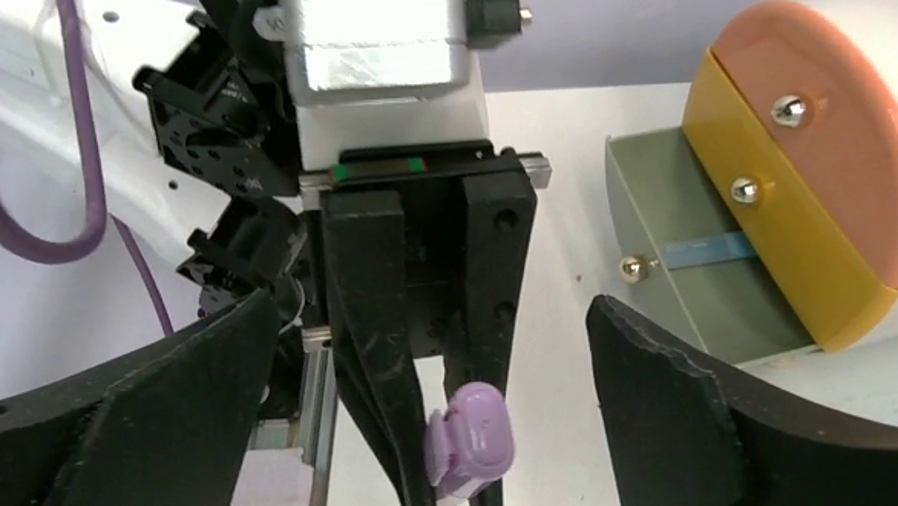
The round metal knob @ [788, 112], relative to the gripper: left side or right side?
I'm going with right.
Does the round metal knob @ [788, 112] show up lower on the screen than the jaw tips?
No.
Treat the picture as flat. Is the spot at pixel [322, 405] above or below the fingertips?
The spot at pixel [322, 405] appears below the fingertips in the picture.
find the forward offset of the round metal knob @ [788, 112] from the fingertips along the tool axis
8.0 in or so.
